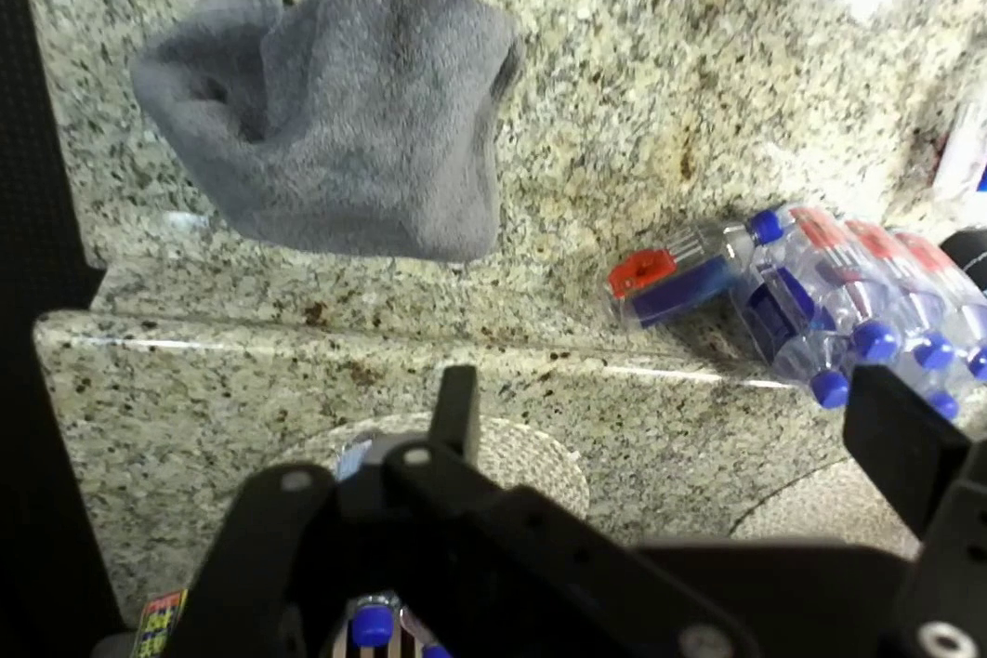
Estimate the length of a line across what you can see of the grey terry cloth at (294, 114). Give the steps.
Actual span ~ 23.0 cm
Edge pixels: (140, 104), (493, 127)
Apparent span = sqrt((493 - 140)**2 + (127 - 104)**2) = 354 px
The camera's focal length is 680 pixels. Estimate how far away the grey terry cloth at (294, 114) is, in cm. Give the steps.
Distance = focal length * actual span / apparent span = 680 * 23.0 / 354 = 44.2 cm
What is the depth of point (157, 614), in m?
0.743
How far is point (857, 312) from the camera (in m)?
0.601
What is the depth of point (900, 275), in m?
0.616
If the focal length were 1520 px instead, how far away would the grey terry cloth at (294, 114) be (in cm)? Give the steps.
Distance = focal length * actual span / apparent span = 1520 * 23.0 / 354 = 98.8 cm
